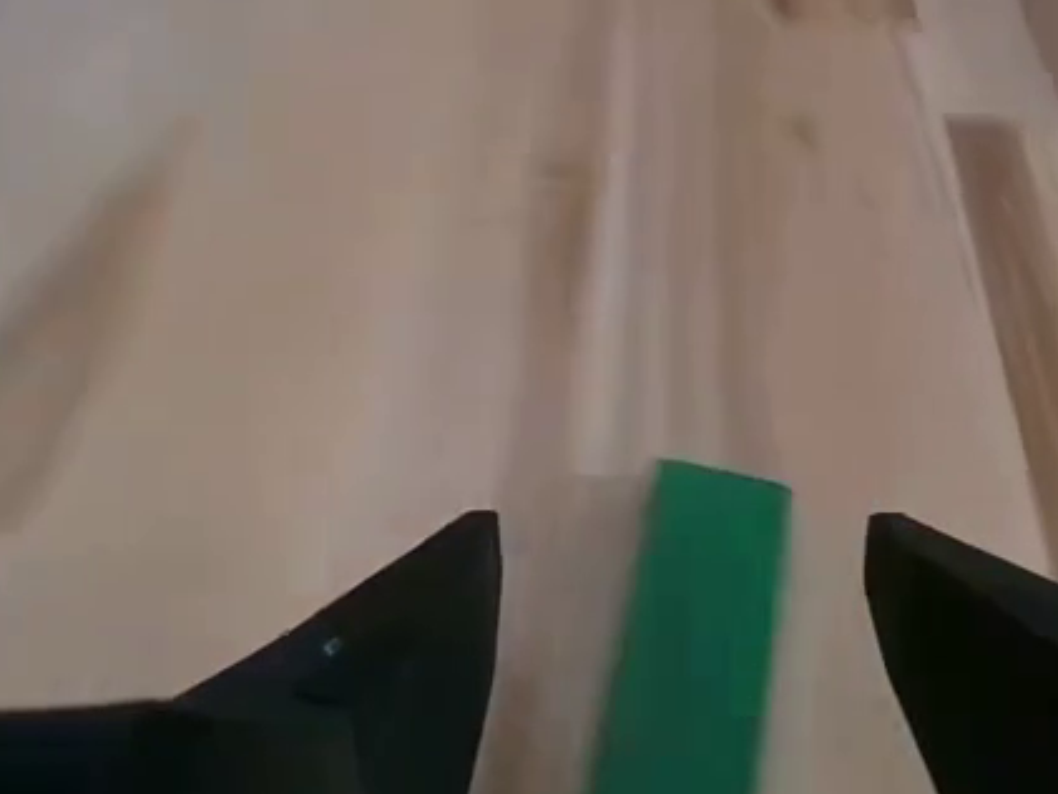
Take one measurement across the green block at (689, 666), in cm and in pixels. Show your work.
Actual size: about 2.2 cm
Edge pixels: (621, 658), (768, 677)
Size in pixels = sqrt((768 - 621)^2 + (677 - 658)^2) = 148 px
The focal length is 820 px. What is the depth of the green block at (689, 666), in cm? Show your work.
Distance = focal length * actual size / size in pixels = 820 * 2.2 / 148 = 12.2 cm
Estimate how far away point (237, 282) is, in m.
0.18
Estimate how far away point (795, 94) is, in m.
0.22
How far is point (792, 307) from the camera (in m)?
0.18
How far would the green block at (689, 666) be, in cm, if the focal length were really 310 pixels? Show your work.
Distance = focal length * actual size / size in pixels = 310 * 2.2 / 148 = 4.6 cm
